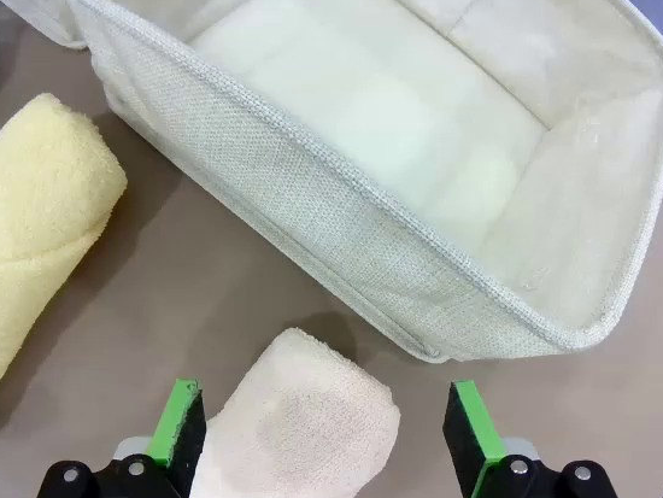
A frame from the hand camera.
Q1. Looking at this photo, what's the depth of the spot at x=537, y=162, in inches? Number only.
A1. 11.1

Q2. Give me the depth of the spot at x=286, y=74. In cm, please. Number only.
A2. 26.4

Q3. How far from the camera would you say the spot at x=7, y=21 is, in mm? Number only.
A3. 238

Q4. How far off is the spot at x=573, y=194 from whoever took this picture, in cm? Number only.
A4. 22.0

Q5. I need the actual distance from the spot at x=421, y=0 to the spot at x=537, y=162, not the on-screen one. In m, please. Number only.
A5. 0.146

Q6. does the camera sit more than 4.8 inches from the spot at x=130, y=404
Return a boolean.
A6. True

